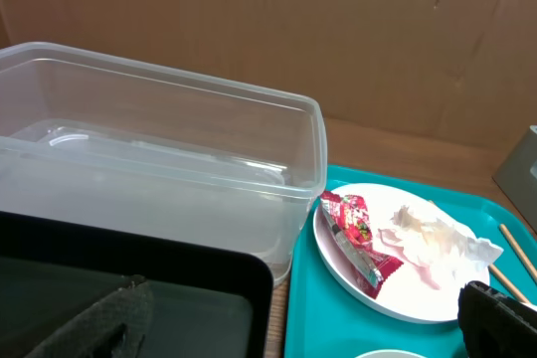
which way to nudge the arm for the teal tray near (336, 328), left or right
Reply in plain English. The answer is right.
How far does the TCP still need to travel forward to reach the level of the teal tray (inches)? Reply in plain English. About 4.4 inches.
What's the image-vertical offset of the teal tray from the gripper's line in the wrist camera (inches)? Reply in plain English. 6.0 inches down relative to the gripper axis.
